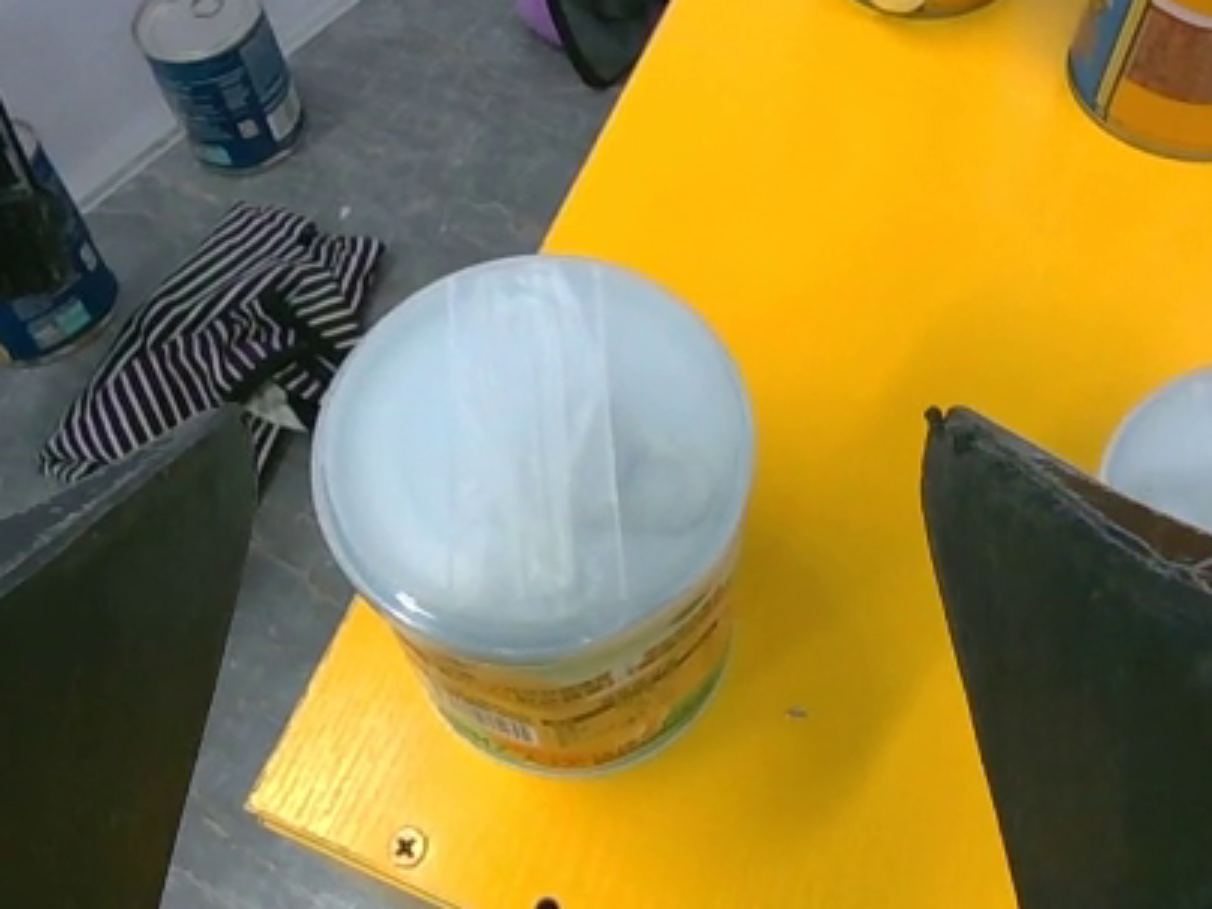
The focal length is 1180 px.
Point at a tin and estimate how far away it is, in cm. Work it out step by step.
Location: (208, 37)
Edges: (167, 101), (278, 43)
Size in pixels = √((278 - 167)² + (101 - 43)²) = 125 px
Actual size ≈ 8.2 cm
Depth = focal length · actual size / size in pixels = 1180 · 8.2 / 125 = 77.4 cm
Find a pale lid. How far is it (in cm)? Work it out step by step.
Location: (532, 457)
Edges: (338, 553), (729, 358)
Size in pixels = √((729 - 338)² + (553 - 358)²) = 437 px
Actual size ≈ 7.4 cm
Depth = focal length · actual size / size in pixels = 1180 · 7.4 / 437 = 20.0 cm
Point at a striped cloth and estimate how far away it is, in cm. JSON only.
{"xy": [253, 322], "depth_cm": 70.1}
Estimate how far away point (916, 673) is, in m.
0.256
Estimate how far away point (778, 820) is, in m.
0.241
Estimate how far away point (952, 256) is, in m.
0.317
